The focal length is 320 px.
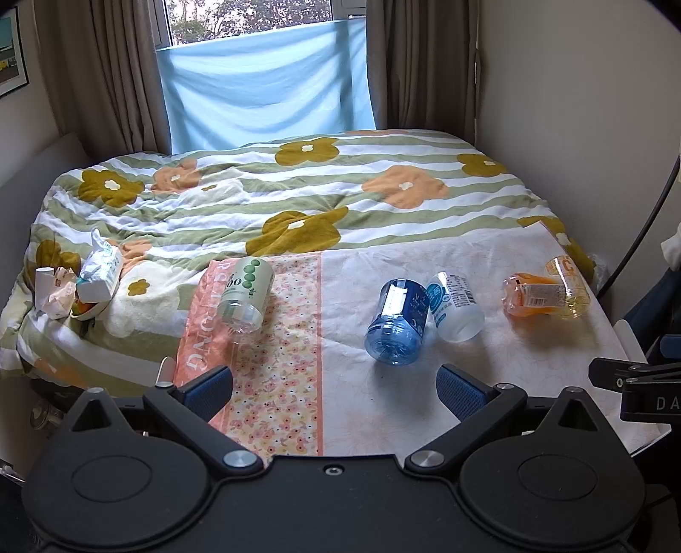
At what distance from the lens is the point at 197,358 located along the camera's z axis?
38.1cm

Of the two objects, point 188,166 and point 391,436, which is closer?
point 391,436

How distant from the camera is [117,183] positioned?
106.0 cm

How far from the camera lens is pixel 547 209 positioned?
0.771 meters

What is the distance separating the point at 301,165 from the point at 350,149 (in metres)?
0.212

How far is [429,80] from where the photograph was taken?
4.104 ft

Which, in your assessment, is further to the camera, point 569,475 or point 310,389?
point 310,389

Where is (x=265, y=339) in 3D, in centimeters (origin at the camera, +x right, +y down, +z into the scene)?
(-8.9, 5.6, 40.2)

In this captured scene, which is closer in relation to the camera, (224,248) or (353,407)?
(353,407)

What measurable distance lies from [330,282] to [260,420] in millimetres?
221

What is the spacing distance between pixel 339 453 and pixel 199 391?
0.233m

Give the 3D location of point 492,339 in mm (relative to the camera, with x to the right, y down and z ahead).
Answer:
(205, 56, 374)

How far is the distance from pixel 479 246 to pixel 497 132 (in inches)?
43.80

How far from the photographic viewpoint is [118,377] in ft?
2.113

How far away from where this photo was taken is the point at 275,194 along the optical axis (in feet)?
3.331

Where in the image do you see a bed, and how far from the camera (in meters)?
(298, 192), 1.011 meters

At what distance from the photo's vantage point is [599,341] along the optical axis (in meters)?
0.342

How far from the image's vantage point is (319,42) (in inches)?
48.05

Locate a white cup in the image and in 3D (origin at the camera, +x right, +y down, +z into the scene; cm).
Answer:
[454,306], at (13.7, 1.2, 34.4)
